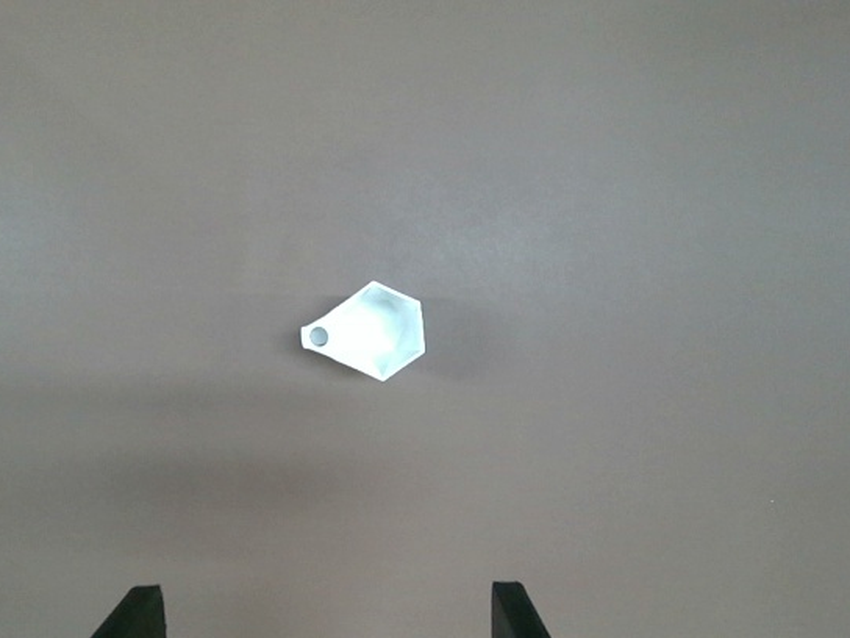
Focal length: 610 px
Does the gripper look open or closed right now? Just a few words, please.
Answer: It looks open
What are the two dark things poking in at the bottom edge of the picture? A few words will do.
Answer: The gripper's fingertips
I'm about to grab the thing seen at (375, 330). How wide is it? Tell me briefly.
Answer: Around 3.8 inches, I'd say.
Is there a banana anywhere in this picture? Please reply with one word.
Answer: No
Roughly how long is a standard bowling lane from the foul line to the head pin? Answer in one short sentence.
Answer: It is about 18 metres, or 60 feet, long.
